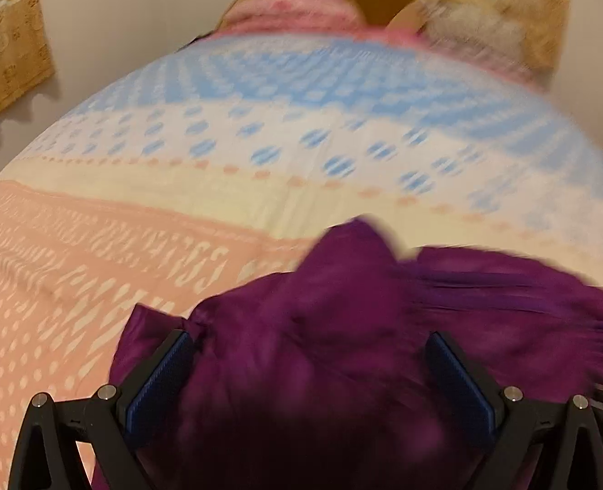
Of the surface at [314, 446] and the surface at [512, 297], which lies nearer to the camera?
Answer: surface at [314, 446]
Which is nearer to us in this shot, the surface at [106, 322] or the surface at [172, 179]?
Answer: surface at [106, 322]
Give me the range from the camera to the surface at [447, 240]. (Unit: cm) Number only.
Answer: 18.4
